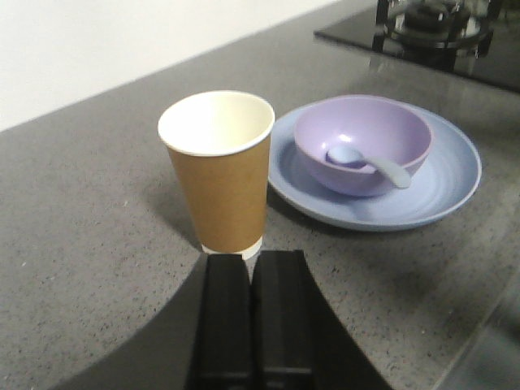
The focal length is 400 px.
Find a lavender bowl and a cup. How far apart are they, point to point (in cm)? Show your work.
Lavender bowl: pixel (376, 125), depth ≈ 45.2 cm
Cup: pixel (215, 132), depth ≈ 34.6 cm
Offset in the image plane ≈ 17.2 cm
Depth offset = 45.2 - 34.6 = 10.6 cm
Total distance = sqrt(offset in the image plane^2 + depth offset^2) = sqrt(17.2^2 + 10.6^2) = 20.2 cm
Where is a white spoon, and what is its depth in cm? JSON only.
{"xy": [342, 154], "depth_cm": 44.1}
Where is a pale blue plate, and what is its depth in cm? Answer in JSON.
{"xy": [447, 180], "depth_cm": 40.7}
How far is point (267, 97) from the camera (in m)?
0.60
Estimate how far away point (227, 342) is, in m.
0.08
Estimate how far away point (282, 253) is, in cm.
11.3
